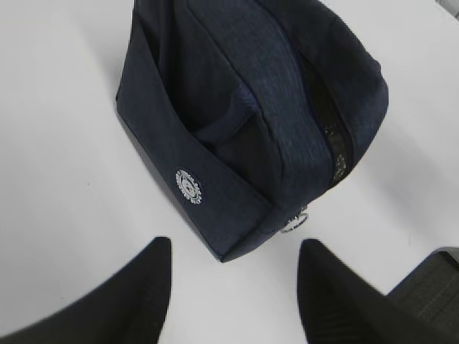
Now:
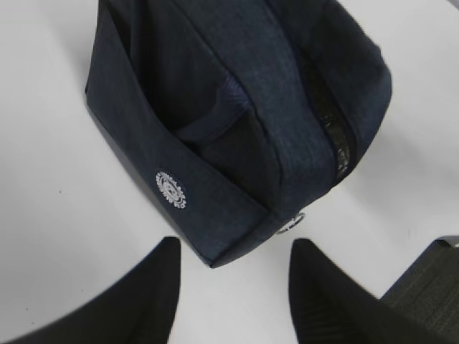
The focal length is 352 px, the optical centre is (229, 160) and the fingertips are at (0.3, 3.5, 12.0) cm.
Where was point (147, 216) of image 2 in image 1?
[165, 212]
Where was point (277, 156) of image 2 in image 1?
[279, 153]
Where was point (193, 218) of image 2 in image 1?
[206, 214]
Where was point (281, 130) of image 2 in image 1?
[284, 131]
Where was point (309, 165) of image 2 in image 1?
[308, 163]
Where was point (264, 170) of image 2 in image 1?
[269, 166]
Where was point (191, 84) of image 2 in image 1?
[210, 91]
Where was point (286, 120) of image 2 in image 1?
[289, 122]
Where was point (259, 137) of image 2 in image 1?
[265, 135]
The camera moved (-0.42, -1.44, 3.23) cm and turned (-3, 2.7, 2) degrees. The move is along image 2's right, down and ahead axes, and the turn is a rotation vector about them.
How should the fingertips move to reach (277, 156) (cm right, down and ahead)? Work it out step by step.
Same point in image 1: (279, 153)
Lens distortion: small
Corrected for the turn = (279, 153) rotated by (3, -2.7, -2) degrees = (262, 133)
Disparity in y = 133 - 156 = -23 px
Pixels from centre = 133 - 160 = -27 px
Depth = (focal length · move down - pixels from centre · move ahead) / disparity = (352 · (-1.44) - (-27) · 3.23) / (-23) = (-506.88 - (-87.21)) / (-23) = -419.67 / (-23) = 18.2 cm
Right of the camera = (x - centre x) · depth / focal length = (277 - 229) · 18.2 / 352 = 2.5 cm
Down from the camera = (y - centre y) · depth / focal length = (156 - 160) · 18.2 / 352 = -0.2 cm
From the fingertips = (right, down, depth) - fingertips = (2.5, -0.2, 18.2) - (0.3, 3.5, 12.0) = (2.2, -3.7, 6.2) cm
Between the fingers? no
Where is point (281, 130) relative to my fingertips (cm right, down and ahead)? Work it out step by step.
Same point in image 1: (284, 131)
Lens distortion: small
Corrected for the turn = (284, 131) rotated by (3, -2.7, -2) degrees = (266, 111)
Disparity in y = 111 - 130 = -19 px
Pixels from centre = 111 - 160 = -49 px
Depth = (focal length · move down - pixels from centre · move ahead) / disparity = (352 · (-1.44) - (-49) · 3.23) / (-19) = (-506.88 - (-158.27)) / (-19) = -348.61 / (-19) = 18.3 cm
Right of the camera = (x - centre x) · depth / focal length = (281 - 229) · 18.3 / 352 = 2.7 cm
Down from the camera = (y - centre y) · depth / focal length = (130 - 160) · 18.3 / 352 = -1.6 cm
From the fingertips = (right, down, depth) - fingertips = (2.7, -1.6, 18.3) - (0.3, 3.5, 12.0) = (2.4, -5.1, 6.3) cm
Between the fingers? no
